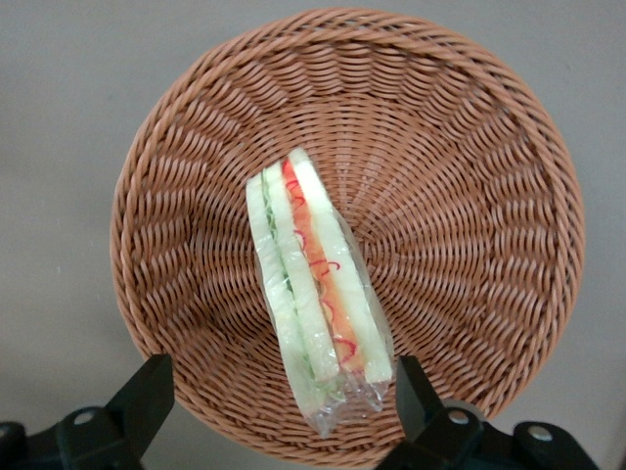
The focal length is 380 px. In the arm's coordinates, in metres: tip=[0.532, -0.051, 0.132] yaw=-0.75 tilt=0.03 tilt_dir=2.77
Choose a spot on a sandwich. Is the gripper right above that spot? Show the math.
Sandwich: at (314, 284)
Where the gripper would land: (291, 338)
Offset right in the picture ≈ 0.011 m
Offset up in the picture ≈ 0.023 m
Picture right, in the arm's axes = (cos(yaw), sin(yaw)) = (cos(-0.75), sin(-0.75)) = (0.732, -0.682)
Picture up, in the arm's axes = (-sin(yaw), cos(yaw)) = (0.682, 0.732)
Move = offset right × picture right + offset up × picture up = 0.011 × (0.732, -0.682) + 0.023 × (0.682, 0.732) = (0.024, 0.009) m
New position = tip + move = (0.532, -0.051) + (0.024, 0.009) = (0.556, -0.042) m
Distance to move = √(0.024² + 0.009²) = 0.026 m
Lined up (within 0.02 m)? 0.026 ≥ 0.02, so no
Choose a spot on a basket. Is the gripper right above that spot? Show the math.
Basket: at (470, 195)
Where the gripper would land: (291, 338)
Offset right in the picture ≈ 0.120 m
Offset up in the picture ≈ 0.063 m
Picture right, in the arm's axes = (cos(yaw), sin(yaw)) = (cos(-0.75), sin(-0.75)) = (0.732, -0.682)
Picture up, in the arm's axes = (-sin(yaw), cos(yaw)) = (0.682, 0.732)
Move = offset right × picture right + offset up × picture up = 0.120 × (0.732, -0.682) + 0.063 × (0.682, 0.732) = (0.131, -0.036) m
New position = tip + move = (0.532, -0.051) + (0.131, -0.036) = (0.663, -0.087) m
Distance to move = √(0.131² + (-0.036)²) = 0.136 m
Lined up (within 0.02 m)? 0.136 ≥ 0.02, so no
